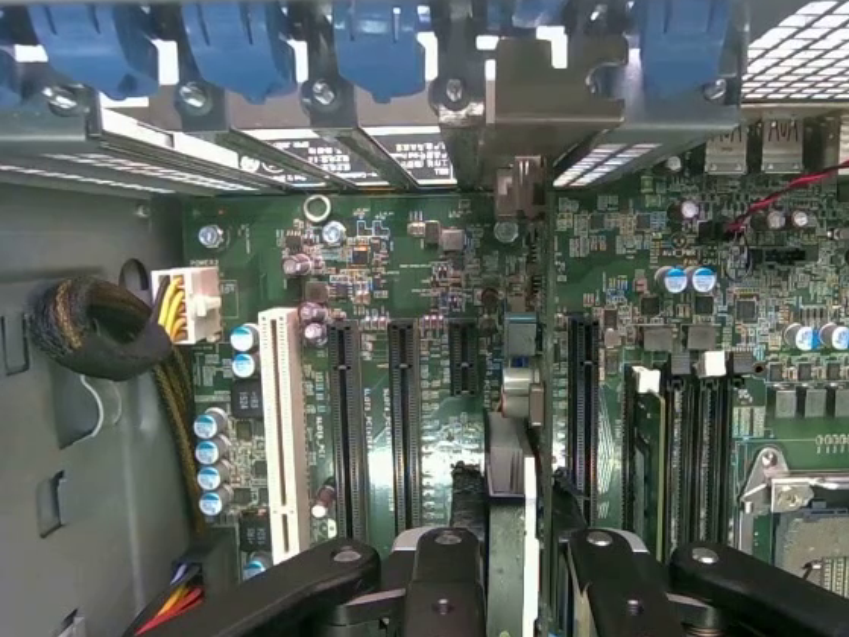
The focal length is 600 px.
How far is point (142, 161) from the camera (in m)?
0.12
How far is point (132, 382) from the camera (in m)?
0.19
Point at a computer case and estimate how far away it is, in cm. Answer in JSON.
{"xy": [91, 437], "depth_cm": 16.6}
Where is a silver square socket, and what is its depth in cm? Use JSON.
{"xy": [843, 520], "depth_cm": 21.3}
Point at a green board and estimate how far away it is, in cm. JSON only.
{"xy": [426, 286], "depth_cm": 20.6}
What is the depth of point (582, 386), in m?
0.21
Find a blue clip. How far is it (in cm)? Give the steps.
Position in the image: (380, 47)
Opposite edges: (336, 53), (423, 45)
Span in the image = √((423 − 336)² + (53 − 45)²) = 87 px
Actual span ≈ 1.2 cm
Distance = focal length × actual span ÷ span in the image = 600 × 1.2 ÷ 87 = 8.3 cm
